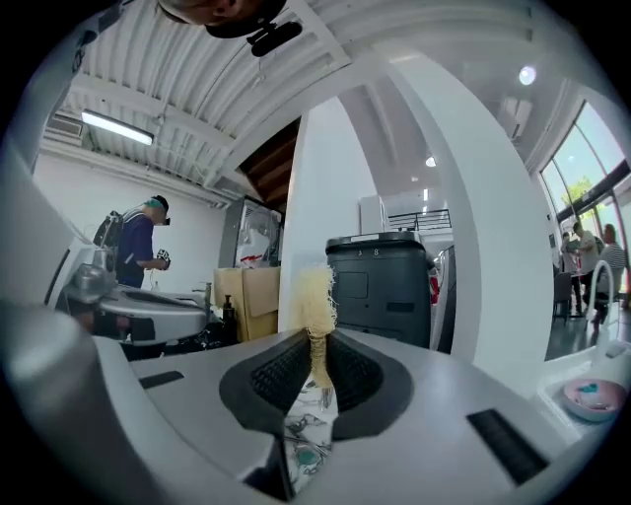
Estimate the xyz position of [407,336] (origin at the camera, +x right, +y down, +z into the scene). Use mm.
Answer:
(393, 363, 552)

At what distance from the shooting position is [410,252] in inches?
24.64

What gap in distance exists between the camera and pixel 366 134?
275.5 cm

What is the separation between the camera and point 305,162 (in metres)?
1.053

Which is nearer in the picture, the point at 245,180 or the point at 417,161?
the point at 245,180

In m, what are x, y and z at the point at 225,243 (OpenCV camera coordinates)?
(-1.223, -0.156, 1.748)

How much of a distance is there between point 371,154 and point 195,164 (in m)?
3.962

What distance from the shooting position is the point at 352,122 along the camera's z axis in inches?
98.85

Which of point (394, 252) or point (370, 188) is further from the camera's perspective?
point (370, 188)

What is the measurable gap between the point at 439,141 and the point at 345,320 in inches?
34.21

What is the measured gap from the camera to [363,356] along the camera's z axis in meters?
0.064

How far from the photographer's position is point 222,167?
2.006m

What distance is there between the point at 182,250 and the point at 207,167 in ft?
5.800

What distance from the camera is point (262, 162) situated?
6.563 ft

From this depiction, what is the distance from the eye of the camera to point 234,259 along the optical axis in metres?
1.511

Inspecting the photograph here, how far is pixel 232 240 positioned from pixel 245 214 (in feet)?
1.131

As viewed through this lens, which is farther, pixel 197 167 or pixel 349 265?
pixel 197 167

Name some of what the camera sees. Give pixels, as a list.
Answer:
- pale yellow loofah scrubber [316,291]
